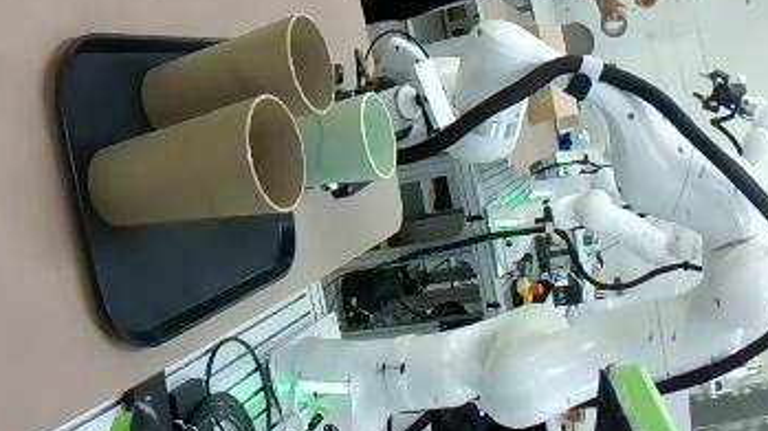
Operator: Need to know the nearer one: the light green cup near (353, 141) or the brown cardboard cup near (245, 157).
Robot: brown cardboard cup
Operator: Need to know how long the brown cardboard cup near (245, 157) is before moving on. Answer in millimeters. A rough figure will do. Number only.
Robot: 173
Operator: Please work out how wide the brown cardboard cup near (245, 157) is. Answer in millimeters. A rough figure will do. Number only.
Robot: 75
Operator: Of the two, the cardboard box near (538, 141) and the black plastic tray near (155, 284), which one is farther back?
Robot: cardboard box
